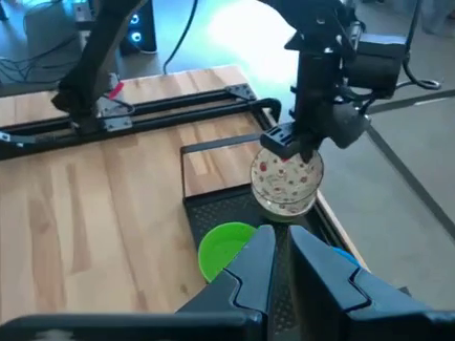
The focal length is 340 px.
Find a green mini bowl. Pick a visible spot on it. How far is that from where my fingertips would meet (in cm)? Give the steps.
Where the fingertips would meet: at (289, 244), depth ≈ 10.9 cm
Green mini bowl: at (223, 240), depth ≈ 58.8 cm
Ahead = object depth − fingertip depth = 58.8 − 10.9 = 47.9 cm
Right of the fingertips ≈ -6.6 cm
Down from the fingertips ≈ 7.5 cm
Total distance = √(ahead² + right² + down²) = √(47.9² + (-6.6)² + 7.5²) = 48.9 cm
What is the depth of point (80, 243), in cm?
57.9
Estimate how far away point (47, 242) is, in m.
0.573
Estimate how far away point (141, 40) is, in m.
2.184
